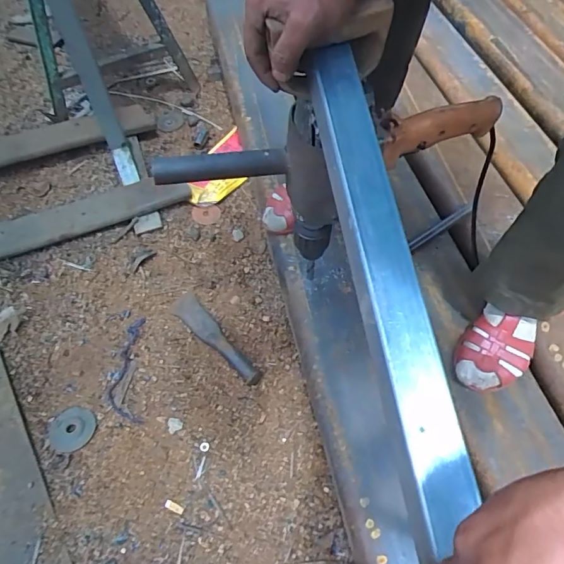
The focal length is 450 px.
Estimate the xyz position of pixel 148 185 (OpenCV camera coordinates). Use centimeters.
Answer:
(-29.9, -21.5, 100.7)

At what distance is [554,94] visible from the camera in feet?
3.343

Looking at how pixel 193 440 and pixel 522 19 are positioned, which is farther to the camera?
pixel 522 19

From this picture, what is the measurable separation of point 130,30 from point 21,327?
3.313 feet

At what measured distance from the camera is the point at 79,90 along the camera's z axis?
118.6 cm

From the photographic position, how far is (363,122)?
385 millimetres

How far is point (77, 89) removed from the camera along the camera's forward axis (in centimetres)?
118.0

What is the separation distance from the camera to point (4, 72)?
49.27 inches

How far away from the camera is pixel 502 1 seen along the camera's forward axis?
1.213 meters

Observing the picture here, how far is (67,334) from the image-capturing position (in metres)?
0.836

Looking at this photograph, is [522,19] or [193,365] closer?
[193,365]

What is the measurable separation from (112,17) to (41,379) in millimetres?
1192

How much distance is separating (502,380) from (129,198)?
0.797 metres

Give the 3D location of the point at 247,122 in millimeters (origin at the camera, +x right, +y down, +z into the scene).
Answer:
(-77, -357, 1003)

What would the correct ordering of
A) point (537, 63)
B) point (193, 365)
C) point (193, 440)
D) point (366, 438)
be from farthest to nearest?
point (537, 63), point (193, 365), point (193, 440), point (366, 438)

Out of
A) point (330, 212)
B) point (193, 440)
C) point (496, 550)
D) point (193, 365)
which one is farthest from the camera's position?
point (193, 365)

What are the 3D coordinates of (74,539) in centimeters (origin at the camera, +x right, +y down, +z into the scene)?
(-30.0, 37.2, 65.0)

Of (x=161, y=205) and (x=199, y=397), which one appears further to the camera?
(x=161, y=205)

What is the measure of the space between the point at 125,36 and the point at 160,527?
1.352 meters

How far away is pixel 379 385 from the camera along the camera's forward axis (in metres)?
0.658

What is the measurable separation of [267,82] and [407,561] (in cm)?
57.3

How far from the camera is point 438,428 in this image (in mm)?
295

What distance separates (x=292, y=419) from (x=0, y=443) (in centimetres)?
47.7
